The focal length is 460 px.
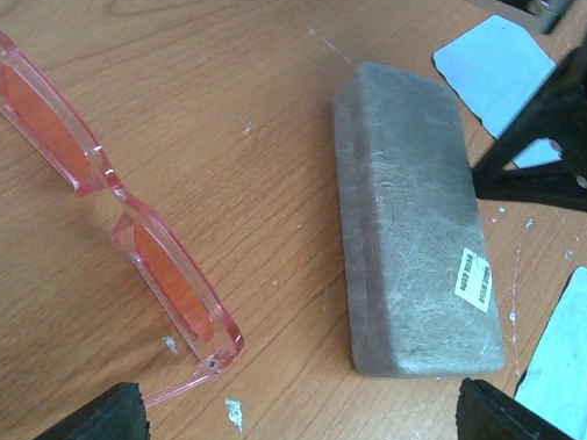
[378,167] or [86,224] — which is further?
[378,167]

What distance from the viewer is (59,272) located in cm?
17.5

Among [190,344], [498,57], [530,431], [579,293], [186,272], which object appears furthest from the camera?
[498,57]

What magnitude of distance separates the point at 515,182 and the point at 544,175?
0.014 metres

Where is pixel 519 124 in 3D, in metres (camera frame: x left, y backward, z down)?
(-0.103, -0.209, -0.043)

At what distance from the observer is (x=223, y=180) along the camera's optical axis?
220 millimetres

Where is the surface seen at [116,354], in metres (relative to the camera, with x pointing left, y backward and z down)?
(0.068, -0.172, 0.052)

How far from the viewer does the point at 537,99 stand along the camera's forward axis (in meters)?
0.204

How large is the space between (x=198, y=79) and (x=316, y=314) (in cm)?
13.3

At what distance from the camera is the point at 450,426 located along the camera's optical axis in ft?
0.722

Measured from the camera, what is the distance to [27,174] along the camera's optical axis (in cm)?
18.4

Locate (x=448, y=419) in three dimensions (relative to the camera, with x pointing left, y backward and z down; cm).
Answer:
(-7.7, -22.1, 10.0)

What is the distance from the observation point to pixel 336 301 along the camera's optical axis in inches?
8.68

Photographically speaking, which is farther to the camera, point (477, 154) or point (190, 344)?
point (477, 154)

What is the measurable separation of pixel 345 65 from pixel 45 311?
0.216 metres

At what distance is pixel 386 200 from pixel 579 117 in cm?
8.2

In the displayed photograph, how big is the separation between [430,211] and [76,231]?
6.23 inches

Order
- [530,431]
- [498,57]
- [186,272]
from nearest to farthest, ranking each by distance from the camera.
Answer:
[530,431], [186,272], [498,57]

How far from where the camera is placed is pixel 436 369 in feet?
0.614

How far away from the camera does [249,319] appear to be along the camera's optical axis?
19.9 centimetres

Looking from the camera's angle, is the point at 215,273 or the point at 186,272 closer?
the point at 186,272

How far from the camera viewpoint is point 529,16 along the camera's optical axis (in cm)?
17.0

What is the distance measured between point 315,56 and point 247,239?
0.430 ft
